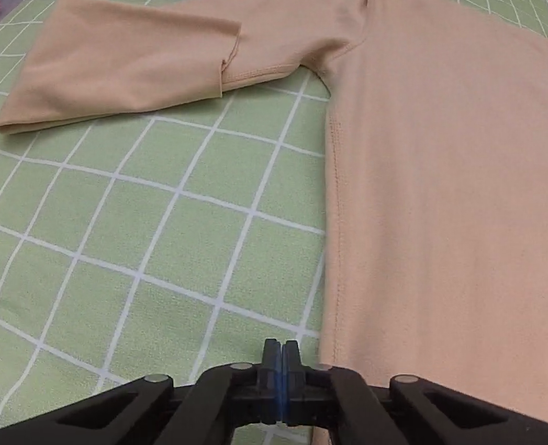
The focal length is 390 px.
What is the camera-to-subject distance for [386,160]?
0.211 meters

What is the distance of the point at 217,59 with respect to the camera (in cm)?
22.8

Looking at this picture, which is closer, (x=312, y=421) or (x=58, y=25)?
(x=312, y=421)

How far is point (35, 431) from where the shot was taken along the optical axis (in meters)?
0.059

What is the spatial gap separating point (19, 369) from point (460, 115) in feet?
0.976

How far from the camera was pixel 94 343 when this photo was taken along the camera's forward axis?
155mm

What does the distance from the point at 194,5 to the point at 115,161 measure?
166 mm

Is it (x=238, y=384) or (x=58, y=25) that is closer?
(x=238, y=384)

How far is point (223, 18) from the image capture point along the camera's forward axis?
0.272 meters

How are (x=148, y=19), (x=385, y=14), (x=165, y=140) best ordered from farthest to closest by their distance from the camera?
(x=385, y=14) > (x=148, y=19) > (x=165, y=140)

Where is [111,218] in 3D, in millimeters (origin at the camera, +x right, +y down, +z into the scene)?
(-82, -3, 185)

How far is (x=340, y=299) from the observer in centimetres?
17.0

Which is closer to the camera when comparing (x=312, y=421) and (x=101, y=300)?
(x=312, y=421)

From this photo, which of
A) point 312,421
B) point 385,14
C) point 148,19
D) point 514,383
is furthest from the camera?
point 385,14

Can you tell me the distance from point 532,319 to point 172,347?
0.601 ft

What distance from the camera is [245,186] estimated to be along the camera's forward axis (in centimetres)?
19.6

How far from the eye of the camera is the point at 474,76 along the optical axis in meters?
0.262

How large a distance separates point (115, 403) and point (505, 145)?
0.263 m

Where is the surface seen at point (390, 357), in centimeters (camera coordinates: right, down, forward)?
(5.2, 5.9, 16.1)

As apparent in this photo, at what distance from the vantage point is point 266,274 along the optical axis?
0.173 metres

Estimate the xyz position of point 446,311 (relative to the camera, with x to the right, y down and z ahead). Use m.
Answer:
(0.083, 0.042, 0.172)

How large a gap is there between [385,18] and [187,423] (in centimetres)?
32.3

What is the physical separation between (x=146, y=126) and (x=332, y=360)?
16.3 cm
